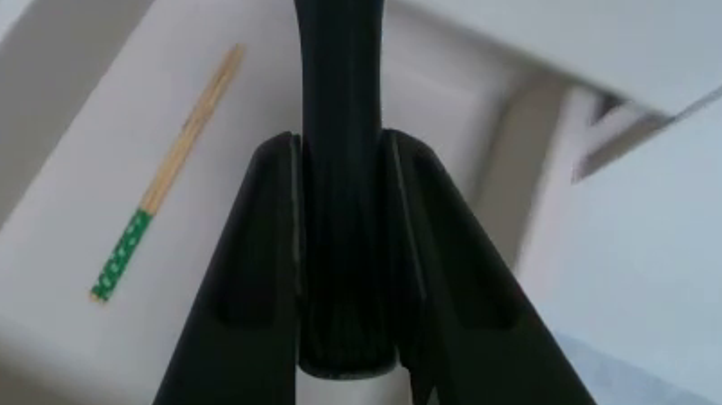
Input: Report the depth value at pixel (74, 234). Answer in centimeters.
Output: 42
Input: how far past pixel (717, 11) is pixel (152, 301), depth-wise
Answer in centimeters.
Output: 12
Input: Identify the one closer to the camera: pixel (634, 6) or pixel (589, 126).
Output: pixel (634, 6)
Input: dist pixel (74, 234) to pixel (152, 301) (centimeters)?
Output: 8
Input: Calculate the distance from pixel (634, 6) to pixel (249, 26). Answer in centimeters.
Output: 30
